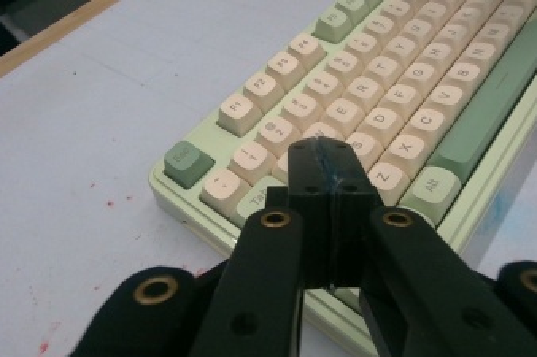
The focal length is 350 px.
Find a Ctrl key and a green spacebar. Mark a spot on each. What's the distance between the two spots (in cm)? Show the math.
Ctrl key: at (188, 162), depth ≈ 16.1 cm
Green spacebar: at (458, 153), depth ≈ 14.8 cm
Gap across the image ≈ 12.0 cm
Depth gap = 16.1 - 14.8 = 1.3 cm
Distance = √(gap across the image² + depth gap²) = √(12.0² + 1.3²) = 12.1 cm
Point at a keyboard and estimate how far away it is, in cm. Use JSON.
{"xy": [418, 80], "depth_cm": 17.4}
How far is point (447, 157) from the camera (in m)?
0.15
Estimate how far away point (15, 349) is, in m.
0.16
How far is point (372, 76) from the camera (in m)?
0.18
